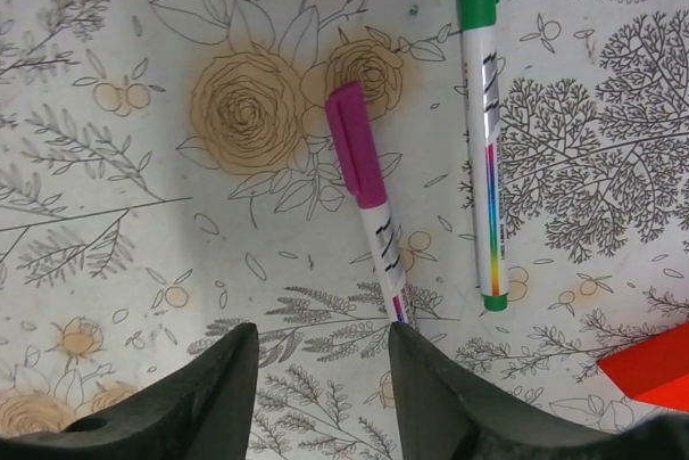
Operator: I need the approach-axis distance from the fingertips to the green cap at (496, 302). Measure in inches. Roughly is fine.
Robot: About 1in, forward only.
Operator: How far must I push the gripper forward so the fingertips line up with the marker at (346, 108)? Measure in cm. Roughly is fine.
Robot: 6cm in the pointing direction.
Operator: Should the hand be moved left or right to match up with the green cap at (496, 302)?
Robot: Right, no doubt.
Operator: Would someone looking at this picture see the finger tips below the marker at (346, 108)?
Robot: Yes.
